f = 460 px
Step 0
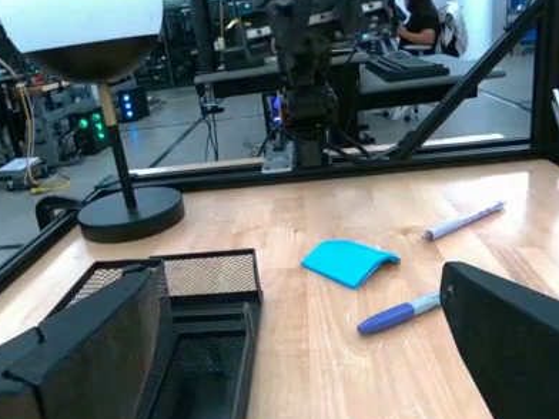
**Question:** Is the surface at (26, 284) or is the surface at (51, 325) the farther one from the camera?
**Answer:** The surface at (26, 284).

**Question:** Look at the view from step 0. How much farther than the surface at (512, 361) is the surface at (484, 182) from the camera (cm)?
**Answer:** 58.7 centimeters.

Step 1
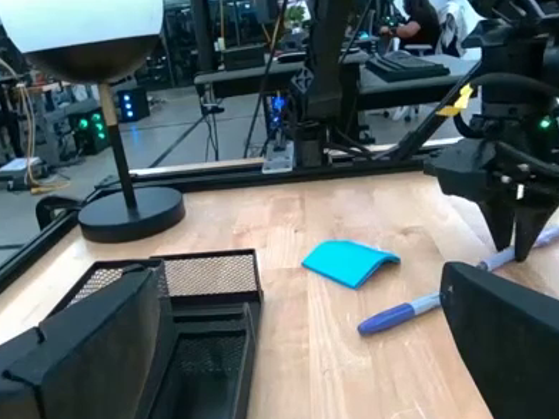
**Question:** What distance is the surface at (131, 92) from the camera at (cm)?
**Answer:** 517.9 centimeters.

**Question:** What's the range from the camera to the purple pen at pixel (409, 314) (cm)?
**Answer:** 39.1 centimeters.

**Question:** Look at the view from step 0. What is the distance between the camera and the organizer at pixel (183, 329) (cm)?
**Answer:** 40.1 centimeters.

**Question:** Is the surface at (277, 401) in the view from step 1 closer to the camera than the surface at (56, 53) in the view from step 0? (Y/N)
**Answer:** Y.

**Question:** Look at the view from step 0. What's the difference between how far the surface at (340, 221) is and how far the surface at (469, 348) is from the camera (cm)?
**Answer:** 50.6 centimeters.

